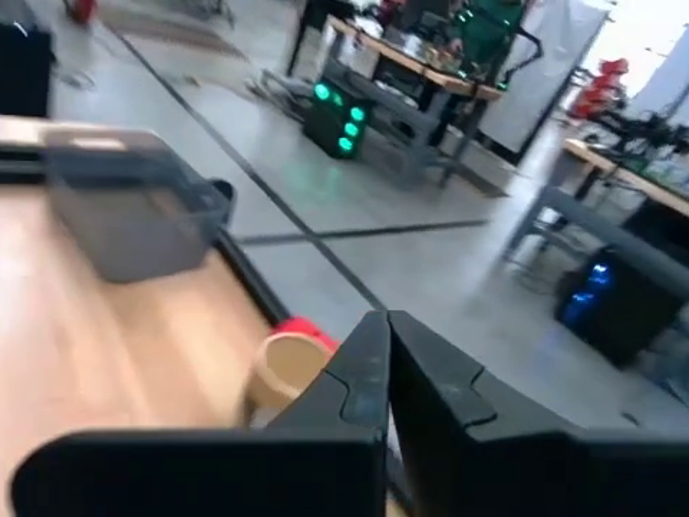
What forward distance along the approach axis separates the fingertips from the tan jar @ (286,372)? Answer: 182 millimeters
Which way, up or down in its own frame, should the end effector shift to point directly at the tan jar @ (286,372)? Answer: down
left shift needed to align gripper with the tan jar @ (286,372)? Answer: yes
